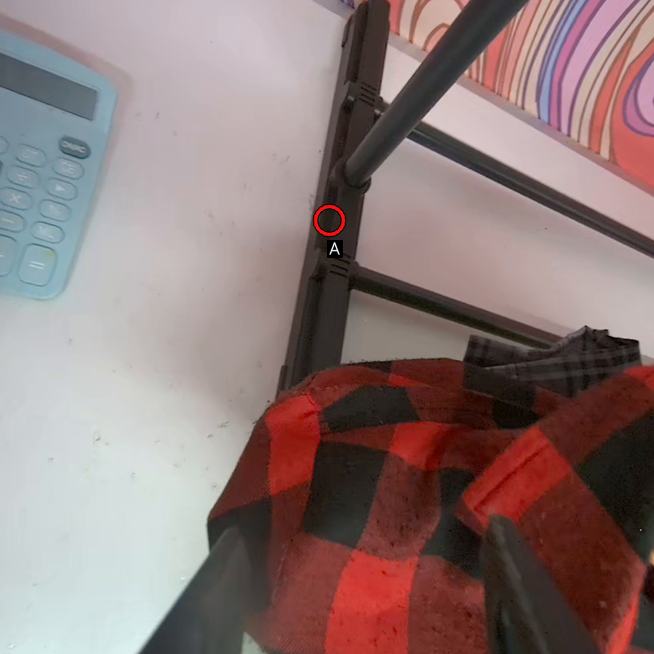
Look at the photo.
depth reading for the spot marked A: 0.362 m
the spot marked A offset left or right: 0.015 m to the left
